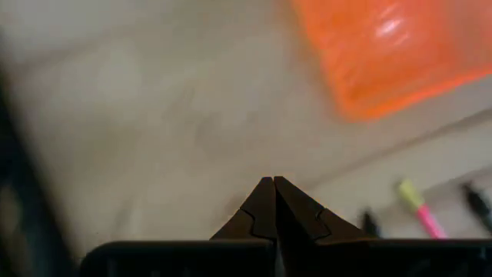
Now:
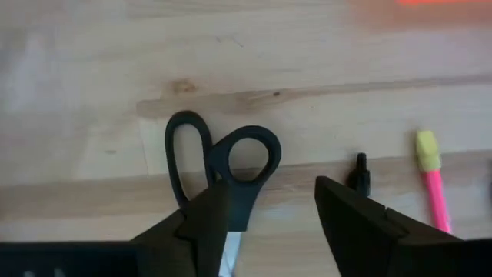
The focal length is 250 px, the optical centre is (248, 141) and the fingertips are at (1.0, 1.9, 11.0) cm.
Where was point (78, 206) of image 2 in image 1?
out of view
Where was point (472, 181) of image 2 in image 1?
[450, 203]
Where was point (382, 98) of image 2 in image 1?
[368, 168]
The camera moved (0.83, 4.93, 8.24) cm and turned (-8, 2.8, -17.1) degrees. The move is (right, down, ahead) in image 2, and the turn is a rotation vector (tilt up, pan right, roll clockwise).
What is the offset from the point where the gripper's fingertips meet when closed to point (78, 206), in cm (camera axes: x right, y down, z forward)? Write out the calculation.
In image 1: out of view, so can't triangulate
Depth ≈ 17.7 cm
Right of the camera ≈ -12.2 cm
Down from the camera ≈ 4.7 cm
From the fingertips = (right, down, depth) - fingertips = (-12.2, 4.7, 17.7) - (1.0, 1.9, 11.0) = (-13.2, 2.8, 6.7) cm
Between the fingers? no
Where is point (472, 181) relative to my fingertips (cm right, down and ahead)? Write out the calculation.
In image 1: (450, 203)
Lens distortion: small
With the camera's turn undone = (450, 203) rotated by (8, -2.8, 17.1) degrees = (404, 216)
Shift in x = 404 - 472 = -68 px
Pixels from centre = 404 - 248 = 156 px
Depth = (focal length * move right - pixels from centre * move ahead) / shift = (250 * 0.83 - 156 * 8.24) / (-68) = (207.5 - 1285.44) / (-68) = -1077.94 / (-68) = 15.9 cm
Right of the camera ≈ 14.5 cm
Down from the camera ≈ 2.6 cm
From the fingertips = (right, down, depth) - fingertips = (14.5, 2.6, 15.9) - (1.0, 1.9, 11.0) = (13.5, 0.7, 4.9) cm
Between the fingers? no
